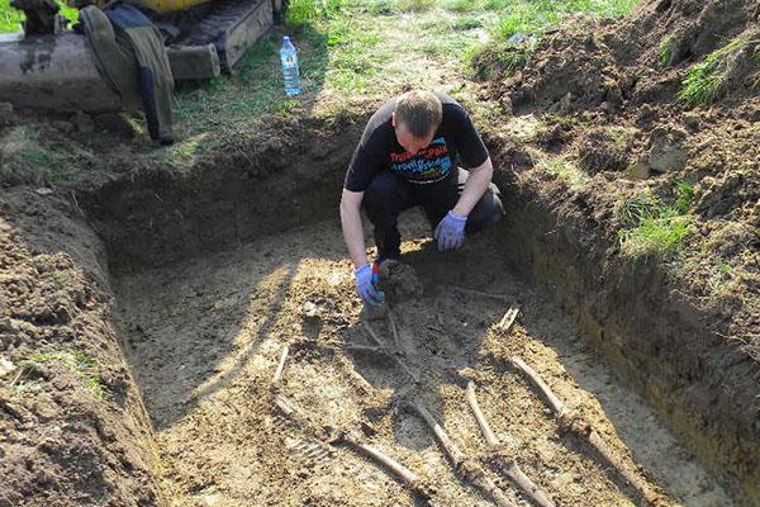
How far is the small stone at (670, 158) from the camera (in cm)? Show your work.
Edge pixels: (647, 163), (687, 154)
Actual size ≈ 27.3 cm
Size in pixels = sqrt((687 - 647)^2 + (163 - 154)^2) = 41 px
Focal length ≈ 760 px
Distance from the camera = focal length * actual size / size in pixels = 760 * 27.3 / 41 = 506.0 cm
